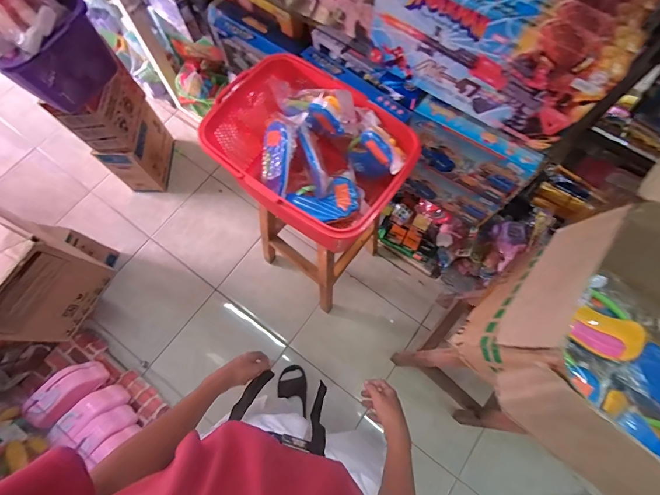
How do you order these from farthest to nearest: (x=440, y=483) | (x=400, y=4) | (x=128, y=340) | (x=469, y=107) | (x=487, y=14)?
(x=128, y=340) > (x=440, y=483) > (x=469, y=107) > (x=400, y=4) > (x=487, y=14)

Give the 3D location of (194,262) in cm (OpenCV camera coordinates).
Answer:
(-59.6, 6.6, 147.6)

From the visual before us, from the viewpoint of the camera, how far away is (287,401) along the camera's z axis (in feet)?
4.006

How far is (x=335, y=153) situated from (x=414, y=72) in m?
0.278

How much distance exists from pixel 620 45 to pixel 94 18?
6.000ft

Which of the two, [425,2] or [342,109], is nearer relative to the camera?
[425,2]

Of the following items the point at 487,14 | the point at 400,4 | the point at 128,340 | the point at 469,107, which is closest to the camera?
the point at 487,14

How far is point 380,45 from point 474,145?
0.921 feet

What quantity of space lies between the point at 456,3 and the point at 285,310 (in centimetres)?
112.6

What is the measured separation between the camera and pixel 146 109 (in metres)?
1.373

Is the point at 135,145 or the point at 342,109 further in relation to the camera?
the point at 135,145

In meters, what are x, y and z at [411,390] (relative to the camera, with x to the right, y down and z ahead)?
(0.320, 0.557, 1.310)

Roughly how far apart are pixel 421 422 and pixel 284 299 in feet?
2.324

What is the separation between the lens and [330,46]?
2.951ft

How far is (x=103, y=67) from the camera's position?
1.042 metres

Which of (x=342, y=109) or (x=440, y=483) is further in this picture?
(x=440, y=483)

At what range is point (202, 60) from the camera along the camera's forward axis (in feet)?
4.641

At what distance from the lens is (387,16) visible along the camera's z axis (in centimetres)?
61.3

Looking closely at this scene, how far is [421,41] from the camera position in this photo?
61.8 cm

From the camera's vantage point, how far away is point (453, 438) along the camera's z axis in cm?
125.7

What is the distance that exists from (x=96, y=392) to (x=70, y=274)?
1.525 ft

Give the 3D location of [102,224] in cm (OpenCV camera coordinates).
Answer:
(-100.7, -10.2, 148.9)

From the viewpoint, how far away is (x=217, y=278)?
145.4 cm
